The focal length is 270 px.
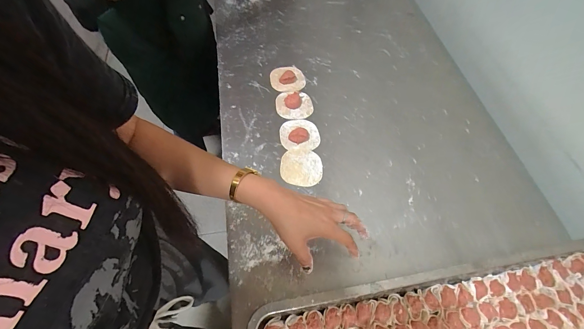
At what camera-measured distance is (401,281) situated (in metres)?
0.407

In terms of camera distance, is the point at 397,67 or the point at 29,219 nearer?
the point at 29,219

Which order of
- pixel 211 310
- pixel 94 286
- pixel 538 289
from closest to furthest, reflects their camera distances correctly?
1. pixel 94 286
2. pixel 538 289
3. pixel 211 310

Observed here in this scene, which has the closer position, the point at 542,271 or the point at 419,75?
the point at 542,271

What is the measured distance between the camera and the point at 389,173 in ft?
1.796

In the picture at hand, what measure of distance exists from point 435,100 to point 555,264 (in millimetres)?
366

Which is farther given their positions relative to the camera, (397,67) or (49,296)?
(397,67)

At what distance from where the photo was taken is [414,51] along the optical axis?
69.4 cm

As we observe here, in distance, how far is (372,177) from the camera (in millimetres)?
539

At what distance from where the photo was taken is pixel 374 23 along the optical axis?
0.739 meters

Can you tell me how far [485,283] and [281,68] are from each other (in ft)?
1.919

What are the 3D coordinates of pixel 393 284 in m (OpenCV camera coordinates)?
(0.149, 0.176, 0.404)

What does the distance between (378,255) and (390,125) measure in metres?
0.282

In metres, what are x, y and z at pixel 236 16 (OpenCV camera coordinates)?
(-0.161, -0.431, 0.802)

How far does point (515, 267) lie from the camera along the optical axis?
43.4 cm

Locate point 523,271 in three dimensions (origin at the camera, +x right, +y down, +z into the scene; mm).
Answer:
(362, 168, 431)

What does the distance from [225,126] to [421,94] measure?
0.451m

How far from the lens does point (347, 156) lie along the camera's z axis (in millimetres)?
565

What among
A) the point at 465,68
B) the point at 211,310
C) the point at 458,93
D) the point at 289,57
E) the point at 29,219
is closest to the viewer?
the point at 29,219

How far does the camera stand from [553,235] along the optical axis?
0.446 metres

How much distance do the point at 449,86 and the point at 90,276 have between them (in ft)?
2.357

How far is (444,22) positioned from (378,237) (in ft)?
2.387

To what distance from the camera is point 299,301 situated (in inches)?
15.41
